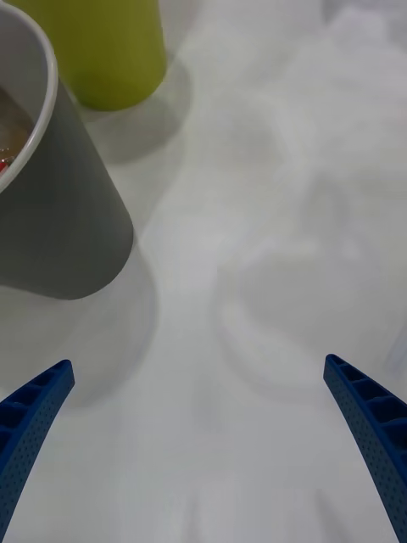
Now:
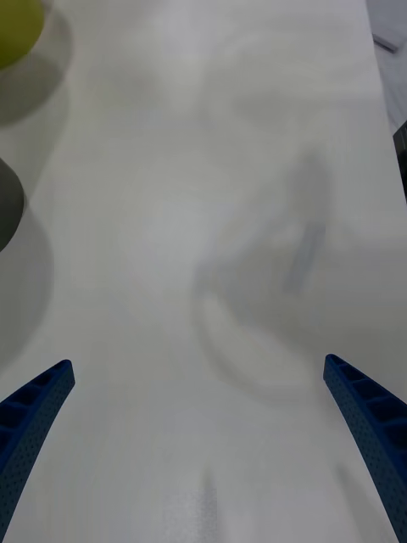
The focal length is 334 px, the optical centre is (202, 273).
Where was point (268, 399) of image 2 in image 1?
[357, 477]
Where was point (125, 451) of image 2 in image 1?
[210, 503]
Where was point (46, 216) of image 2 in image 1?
[153, 257]
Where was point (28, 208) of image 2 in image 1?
[136, 246]
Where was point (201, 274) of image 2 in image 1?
[300, 340]
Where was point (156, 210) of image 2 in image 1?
[261, 270]
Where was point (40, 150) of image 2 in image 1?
[152, 192]
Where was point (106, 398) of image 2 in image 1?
[196, 446]
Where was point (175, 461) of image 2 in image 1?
[258, 523]
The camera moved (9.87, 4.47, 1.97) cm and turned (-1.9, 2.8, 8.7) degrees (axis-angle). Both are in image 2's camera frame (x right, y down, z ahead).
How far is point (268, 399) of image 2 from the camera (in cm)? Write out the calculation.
In image 1: (357, 477)
Lens distortion: small
Corrected for the turn = (357, 477) rotated by (1.9, -2.8, -8.7) degrees = (362, 434)
Shift in x = 362 − 268 = 94 px
Pixels from centre = 362 − 202 = 160 px
Depth = (focal length × move right − pixels from centre × move ahead) / shift = (334 × 9.87 − 160 × 1.97) / 94 = (3296.58 − 315.2) / 94 = 2981.38 / 94 = 31.7 cm
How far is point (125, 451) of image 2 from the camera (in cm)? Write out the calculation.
In image 1: (210, 503)
Lens distortion: small
Corrected for the turn = (210, 503) rotated by (1.9, -2.8, -8.7) degrees = (227, 484)
Shift in x = 227 − 125 = 102 px
Pixels from centre = 227 − 202 = 25 px
Depth = (focal length × move right − pixels from centre × move ahead) / shift = (334 × 9.87 − 25 × 1.97) / 102 = (3296.58 − 49.25) / 102 = 3247.33 / 102 = 31.8 cm
